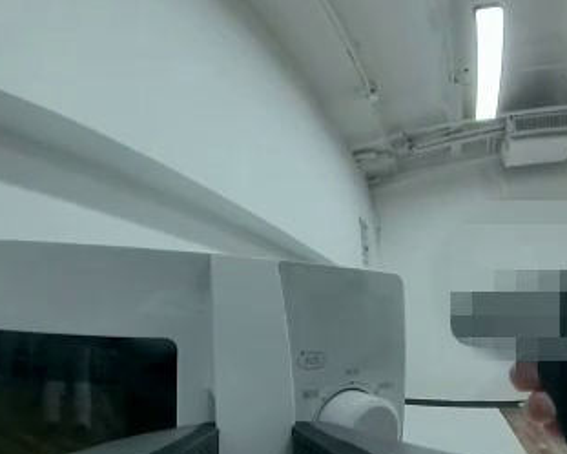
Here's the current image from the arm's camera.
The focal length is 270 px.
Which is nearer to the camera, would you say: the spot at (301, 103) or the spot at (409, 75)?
The spot at (301, 103).
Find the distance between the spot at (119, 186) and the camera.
83 cm.
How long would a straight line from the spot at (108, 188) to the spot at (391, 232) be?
363 cm.
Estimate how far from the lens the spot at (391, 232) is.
378 cm.
